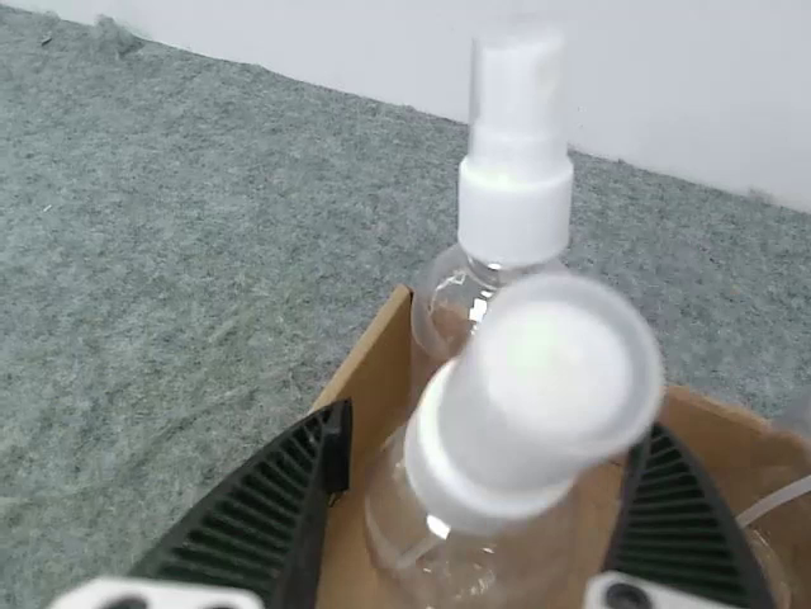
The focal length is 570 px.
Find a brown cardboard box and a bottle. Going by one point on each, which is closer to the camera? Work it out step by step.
Brown cardboard box: at (725, 434), depth ≈ 17.5 cm
Bottle: at (516, 165), depth ≈ 10.8 cm
Compare the depths: 10.8 < 17.5
Closer to the camera: bottle
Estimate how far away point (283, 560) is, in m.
0.082
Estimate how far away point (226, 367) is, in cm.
23.1
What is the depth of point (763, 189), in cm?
30.4
